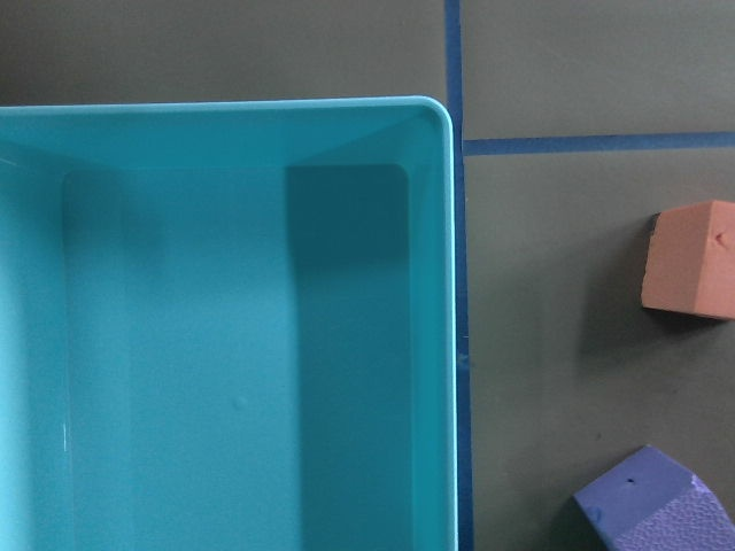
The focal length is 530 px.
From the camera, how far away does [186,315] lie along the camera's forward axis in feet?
1.131

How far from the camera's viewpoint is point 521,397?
352 mm

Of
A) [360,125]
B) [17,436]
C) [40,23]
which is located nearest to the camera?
[360,125]

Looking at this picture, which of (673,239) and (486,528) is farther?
(486,528)

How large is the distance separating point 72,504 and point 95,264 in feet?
0.514

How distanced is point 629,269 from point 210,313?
27.6 cm

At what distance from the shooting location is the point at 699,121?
0.352 m

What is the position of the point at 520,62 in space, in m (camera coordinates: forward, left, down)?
(0.349, -0.100, -0.141)

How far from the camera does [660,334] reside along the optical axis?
354mm

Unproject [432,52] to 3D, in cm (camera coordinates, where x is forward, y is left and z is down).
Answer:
(34.7, -4.2, -14.7)

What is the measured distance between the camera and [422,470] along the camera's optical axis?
13.08 inches

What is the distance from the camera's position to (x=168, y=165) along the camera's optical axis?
0.332m

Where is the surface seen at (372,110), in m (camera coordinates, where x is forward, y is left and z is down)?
(0.236, -0.002, -0.074)

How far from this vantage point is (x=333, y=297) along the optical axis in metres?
0.347

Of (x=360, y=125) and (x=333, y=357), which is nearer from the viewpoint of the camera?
(x=360, y=125)

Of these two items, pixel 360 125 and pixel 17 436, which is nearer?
pixel 360 125

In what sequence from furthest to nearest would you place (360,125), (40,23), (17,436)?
(40,23) > (17,436) > (360,125)

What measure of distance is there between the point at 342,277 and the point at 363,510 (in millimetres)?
153

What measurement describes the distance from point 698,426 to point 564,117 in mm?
224

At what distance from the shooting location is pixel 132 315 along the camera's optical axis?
34.4 centimetres

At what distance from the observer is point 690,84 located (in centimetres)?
35.2

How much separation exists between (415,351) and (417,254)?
0.209ft

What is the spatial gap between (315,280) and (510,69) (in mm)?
188
